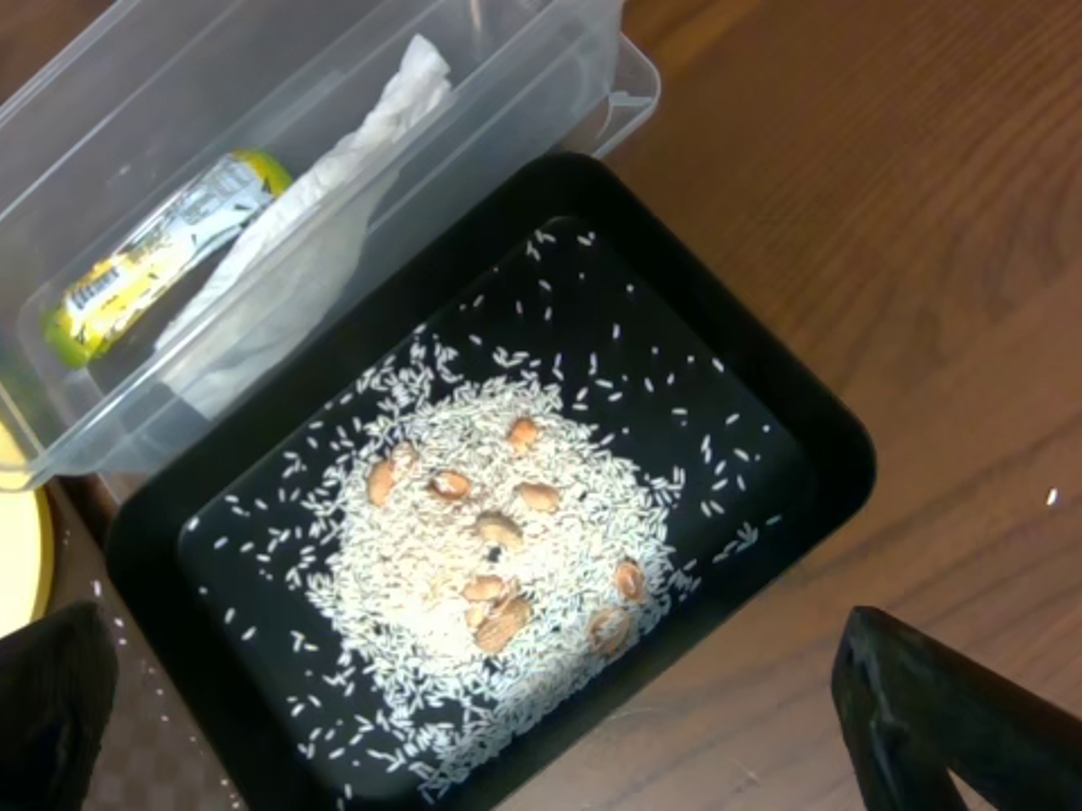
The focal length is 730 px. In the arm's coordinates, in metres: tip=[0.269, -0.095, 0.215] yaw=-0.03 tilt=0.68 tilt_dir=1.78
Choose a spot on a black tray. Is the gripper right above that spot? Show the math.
Black tray: pixel (564, 233)
Going straight down, the gripper lands at: (565, 602)
Error right in the image ~ 0.004 m
Error up in the image ~ 0.165 m
Image right, in the arm's axes = (cos(yaw), sin(yaw)) = (cos(-0.03), sin(-0.03)) = (1.000, -0.030)
Image up, in the arm's axes = (-sin(yaw), cos(yaw)) = (0.030, 1.000)
Move = error right * image right + error up * image up = 0.004 * (1.000, -0.030) + 0.165 * (0.030, 1.000) = (0.009, 0.165) m
Goal = tip + move = (0.269, -0.095) + (0.009, 0.165) = (0.278, 0.070) m
Length of the move = sqrt(0.009**2 + 0.165**2) = 0.165 m
Lined up (within 0.02 m)? 0.165 >= 0.02, so no
